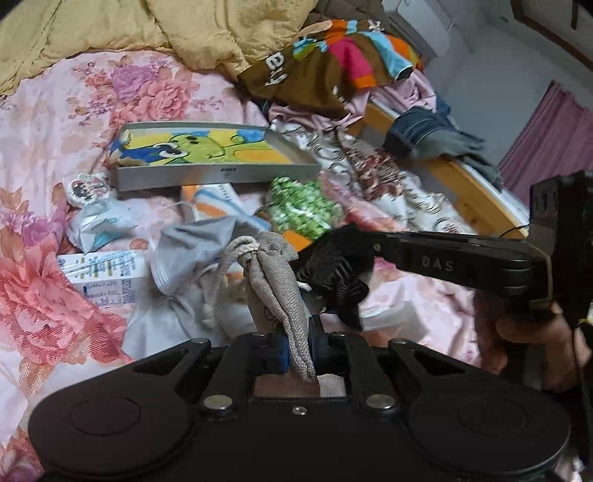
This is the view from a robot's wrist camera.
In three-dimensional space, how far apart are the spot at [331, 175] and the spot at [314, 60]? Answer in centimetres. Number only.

35.2

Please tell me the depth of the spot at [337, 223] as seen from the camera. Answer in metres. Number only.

0.465

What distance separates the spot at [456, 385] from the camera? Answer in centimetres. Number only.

6.1

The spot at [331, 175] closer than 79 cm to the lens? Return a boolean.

true

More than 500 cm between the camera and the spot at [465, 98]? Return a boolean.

false

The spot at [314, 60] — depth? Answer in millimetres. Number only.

614

